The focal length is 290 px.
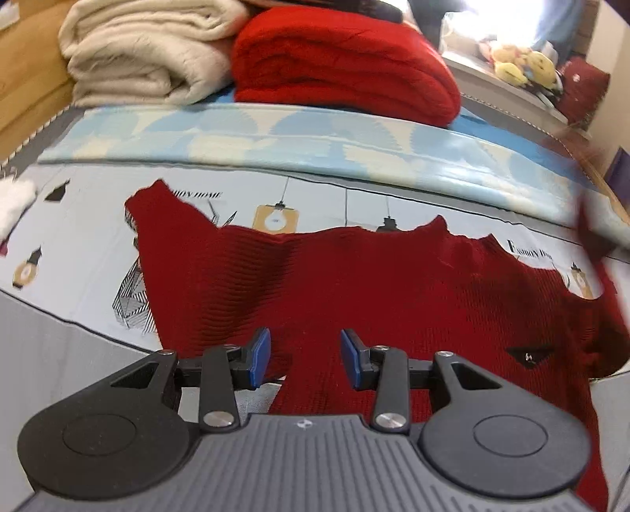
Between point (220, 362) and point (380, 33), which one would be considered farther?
point (380, 33)

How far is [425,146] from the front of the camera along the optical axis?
1.899ft

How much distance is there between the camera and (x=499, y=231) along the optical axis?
44.9cm

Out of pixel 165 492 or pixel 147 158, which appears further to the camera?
pixel 147 158

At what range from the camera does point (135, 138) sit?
517 mm

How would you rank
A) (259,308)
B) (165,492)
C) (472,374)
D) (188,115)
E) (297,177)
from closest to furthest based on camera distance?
1. (165,492)
2. (472,374)
3. (259,308)
4. (297,177)
5. (188,115)

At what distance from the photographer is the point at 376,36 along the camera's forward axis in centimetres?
47.2

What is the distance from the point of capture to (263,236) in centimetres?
27.5

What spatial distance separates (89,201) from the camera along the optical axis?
1.308 feet

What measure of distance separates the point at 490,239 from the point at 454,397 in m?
0.43

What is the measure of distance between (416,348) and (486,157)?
0.57m

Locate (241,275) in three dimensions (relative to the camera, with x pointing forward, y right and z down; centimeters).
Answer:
(27.1, -6.2, 1.2)

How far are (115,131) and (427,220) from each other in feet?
2.30

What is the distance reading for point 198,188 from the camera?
1.426ft

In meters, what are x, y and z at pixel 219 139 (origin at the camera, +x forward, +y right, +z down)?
(0.523, -0.173, -0.241)

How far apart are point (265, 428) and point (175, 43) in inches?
30.36

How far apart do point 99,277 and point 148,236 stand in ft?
0.29

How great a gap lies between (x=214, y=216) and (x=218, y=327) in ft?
0.63

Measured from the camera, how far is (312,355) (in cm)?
27.8

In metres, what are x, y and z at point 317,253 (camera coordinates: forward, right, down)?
(0.355, 0.013, -0.011)

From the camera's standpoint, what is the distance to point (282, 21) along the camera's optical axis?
48.0 cm

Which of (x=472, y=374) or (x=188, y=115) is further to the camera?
(x=188, y=115)

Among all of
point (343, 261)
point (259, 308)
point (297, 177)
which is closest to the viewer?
point (259, 308)
